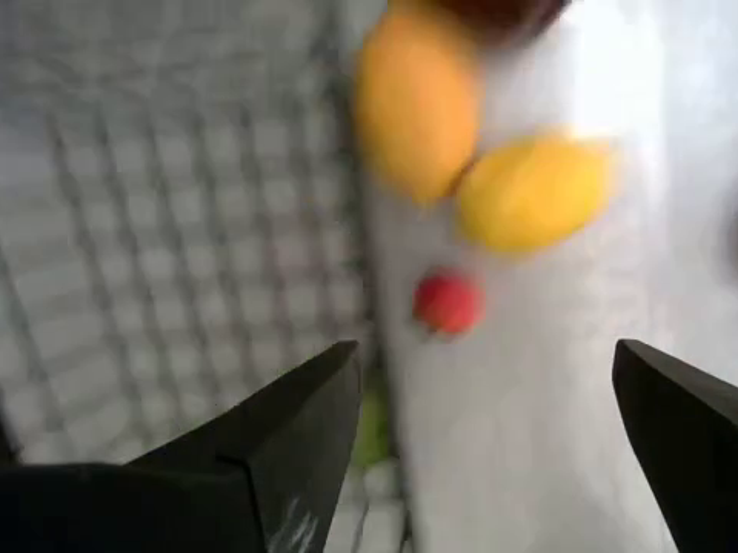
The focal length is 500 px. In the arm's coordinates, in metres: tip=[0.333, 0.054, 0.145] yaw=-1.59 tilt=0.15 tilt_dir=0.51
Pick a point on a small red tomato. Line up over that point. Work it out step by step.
Small red tomato: at (448, 301)
Where the gripper would land: (487, 250)
Gap right in the image ≈ -0.019 m
Gap up in the image ≈ -0.019 m
Image right, in the arm's axes = (cos(yaw), sin(yaw)) = (cos(-1.59), sin(-1.59)) = (-0.019, -1.000)
Image up, in the arm's axes = (-sin(yaw), cos(yaw)) = (1.000, -0.019)
Move = gap right × image right + gap up × image up = -0.019 × (-0.019, -1.000) + (-0.019) × (1.000, -0.019) = (-0.019, 0.019) m
Goal = tip + move = (0.333, 0.054) + (-0.019, 0.019) = (0.314, 0.073) m
Distance to move = √((-0.019)² + 0.019²) = 0.027 m
Lined up to begin with (within 0.02 m)? 0.027 ≥ 0.02, so no
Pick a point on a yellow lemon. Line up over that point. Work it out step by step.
Yellow lemon: at (534, 191)
Where the gripper would land: (487, 250)
Gap right in the image ≈ 0.017 m
Gap up in the image ≈ 0.032 m
Image right, in the arm's axes = (cos(yaw), sin(yaw)) = (cos(-1.59), sin(-1.59)) = (-0.019, -1.000)
Image up, in the arm's axes = (-sin(yaw), cos(yaw)) = (1.000, -0.019)
Move = gap right × image right + gap up × image up = 0.017 × (-0.019, -1.000) + 0.032 × (1.000, -0.019) = (0.032, -0.018) m
Goal = tip + move = (0.333, 0.054) + (0.032, -0.018) = (0.365, 0.036) m
Distance to move = √(0.032² + (-0.018)²) = 0.037 m
Lined up to begin with (within 0.02 m)? 0.037 ≥ 0.02, so no
